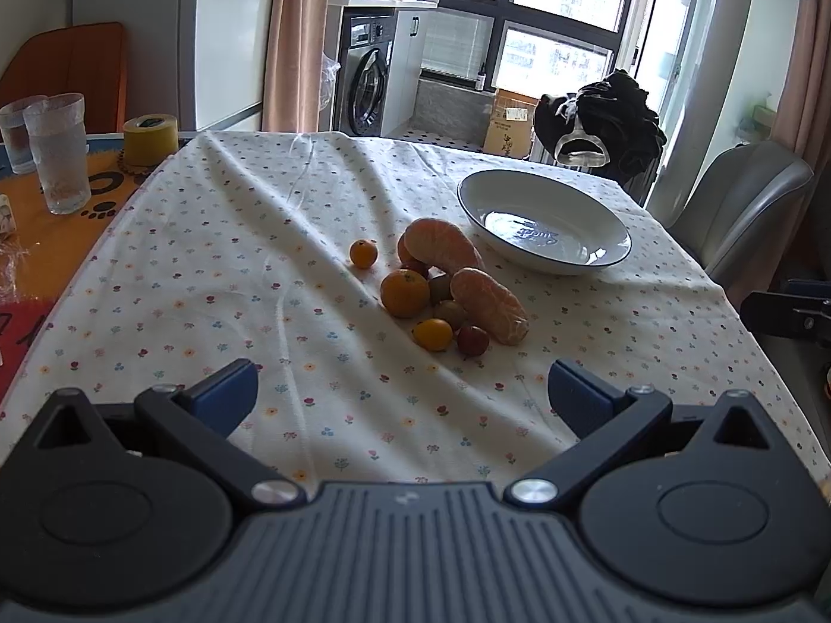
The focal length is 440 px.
Would a right-to-left scan of this photo reach the small orange at pixel (404, 291) before the yellow tape roll?
yes

Is a leftward sweep from the image centre the one that risks meeting the yellow tape roll?
yes

Treated as a south-up map, would the small orange at pixel (404, 291) lie to the north of the yellow tape roll?
yes

